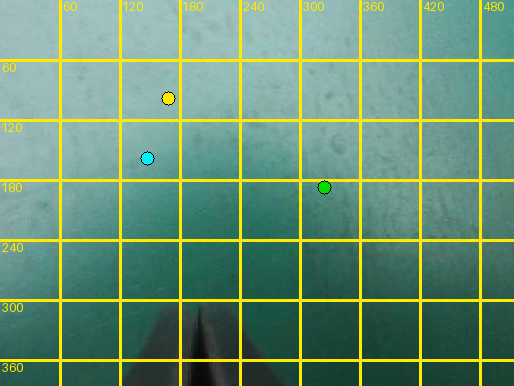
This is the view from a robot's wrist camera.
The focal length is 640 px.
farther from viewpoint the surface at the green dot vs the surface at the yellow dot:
the surface at the green dot
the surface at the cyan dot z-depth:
26.2 cm
